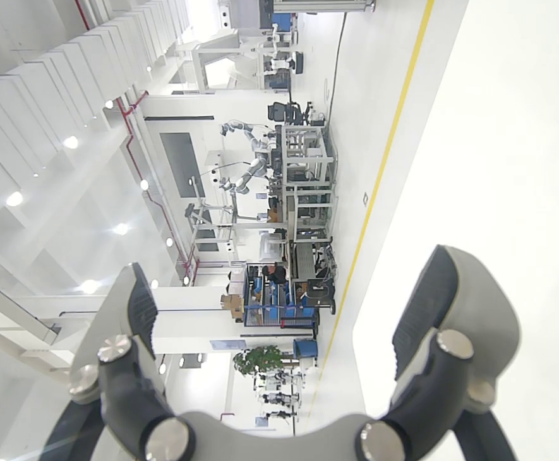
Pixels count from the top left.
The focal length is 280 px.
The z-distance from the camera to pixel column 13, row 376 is 10.5 ft.
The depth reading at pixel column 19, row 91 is 8.3 ft.
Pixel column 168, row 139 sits 19.6 ft from the camera.
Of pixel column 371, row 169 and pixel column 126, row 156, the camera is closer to pixel column 371, row 169.
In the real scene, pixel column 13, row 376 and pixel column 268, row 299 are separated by 11.3 ft, point to point.
